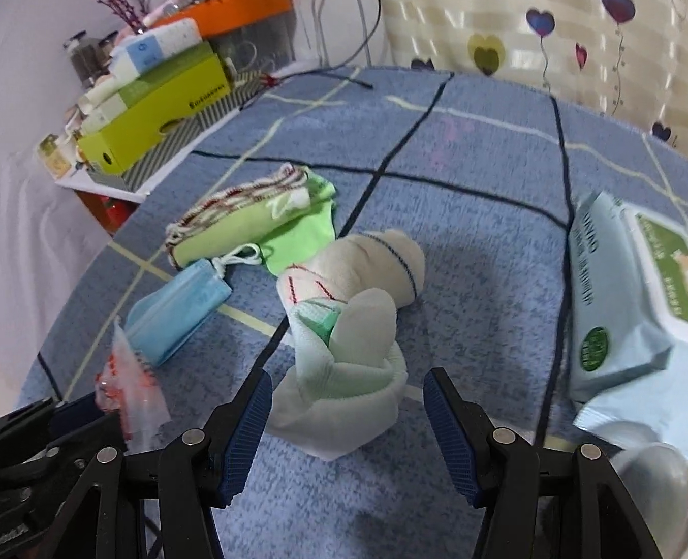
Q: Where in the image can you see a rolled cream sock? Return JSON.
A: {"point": [377, 264]}
